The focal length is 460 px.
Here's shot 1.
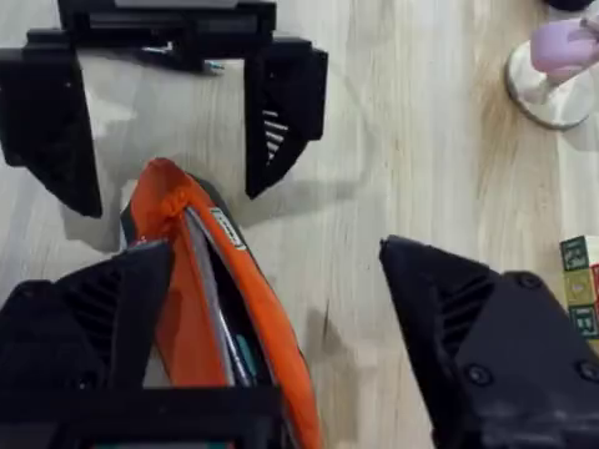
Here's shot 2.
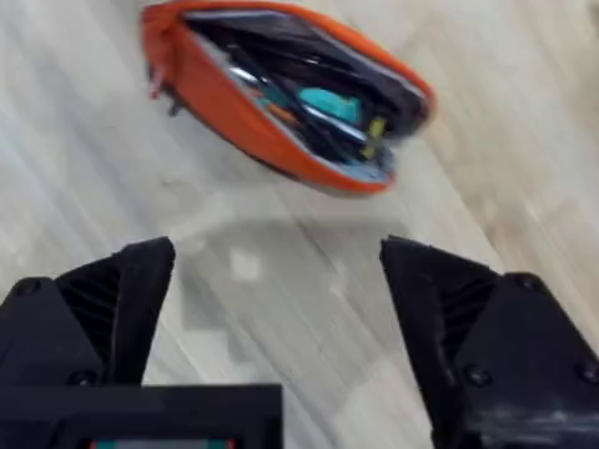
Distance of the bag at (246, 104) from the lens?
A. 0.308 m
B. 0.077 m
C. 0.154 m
A
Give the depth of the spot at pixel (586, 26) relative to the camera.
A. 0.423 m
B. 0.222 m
A
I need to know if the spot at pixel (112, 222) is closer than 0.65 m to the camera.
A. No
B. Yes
B
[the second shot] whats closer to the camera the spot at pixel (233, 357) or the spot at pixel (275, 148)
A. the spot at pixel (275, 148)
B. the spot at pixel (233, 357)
A
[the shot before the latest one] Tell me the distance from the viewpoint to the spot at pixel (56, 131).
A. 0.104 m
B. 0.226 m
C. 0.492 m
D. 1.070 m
B
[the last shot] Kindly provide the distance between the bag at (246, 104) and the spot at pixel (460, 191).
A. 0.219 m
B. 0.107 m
A
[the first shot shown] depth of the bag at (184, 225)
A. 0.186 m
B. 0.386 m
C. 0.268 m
C
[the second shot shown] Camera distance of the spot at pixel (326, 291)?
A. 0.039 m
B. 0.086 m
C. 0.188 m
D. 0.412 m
D
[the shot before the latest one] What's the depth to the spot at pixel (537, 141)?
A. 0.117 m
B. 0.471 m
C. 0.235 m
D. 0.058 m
B
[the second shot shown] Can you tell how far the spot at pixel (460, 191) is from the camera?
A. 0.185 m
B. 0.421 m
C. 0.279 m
B
